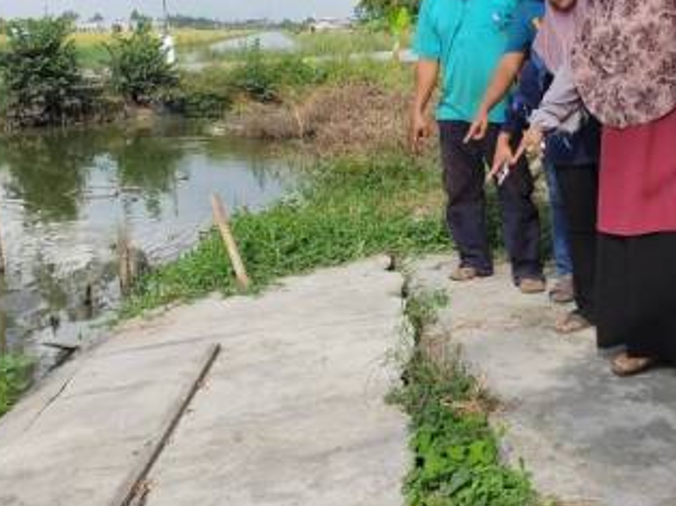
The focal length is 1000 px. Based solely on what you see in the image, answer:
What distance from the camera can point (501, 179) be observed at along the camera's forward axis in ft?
14.5

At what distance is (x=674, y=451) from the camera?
117 inches

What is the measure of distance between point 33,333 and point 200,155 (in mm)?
10166

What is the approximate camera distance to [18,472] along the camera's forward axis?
13.3 ft

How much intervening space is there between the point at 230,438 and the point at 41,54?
1870 centimetres

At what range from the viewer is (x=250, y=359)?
185 inches

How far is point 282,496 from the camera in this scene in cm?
324

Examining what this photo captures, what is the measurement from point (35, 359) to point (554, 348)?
4481mm

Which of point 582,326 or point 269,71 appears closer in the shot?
point 582,326

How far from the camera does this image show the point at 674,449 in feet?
9.82

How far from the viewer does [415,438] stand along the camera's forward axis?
3355mm

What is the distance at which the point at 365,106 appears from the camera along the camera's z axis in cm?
1676

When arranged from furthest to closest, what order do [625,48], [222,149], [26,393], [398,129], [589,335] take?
[222,149] > [398,129] > [26,393] > [589,335] > [625,48]

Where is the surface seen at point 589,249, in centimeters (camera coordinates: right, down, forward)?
(99, -1, 391)

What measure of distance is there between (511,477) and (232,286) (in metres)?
3.40

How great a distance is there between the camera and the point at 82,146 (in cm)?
1961

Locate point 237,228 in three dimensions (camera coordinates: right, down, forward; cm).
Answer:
(-72, -18, 722)

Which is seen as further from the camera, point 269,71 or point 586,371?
point 269,71

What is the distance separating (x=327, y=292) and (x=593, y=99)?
102 inches

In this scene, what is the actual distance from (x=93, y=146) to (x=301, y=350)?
15.8 metres

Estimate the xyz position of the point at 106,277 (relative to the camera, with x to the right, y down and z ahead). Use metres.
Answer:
(-2.17, 0.22, 9.50)

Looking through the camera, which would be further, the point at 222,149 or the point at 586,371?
the point at 222,149

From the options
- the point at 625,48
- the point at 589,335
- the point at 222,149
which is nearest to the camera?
the point at 625,48
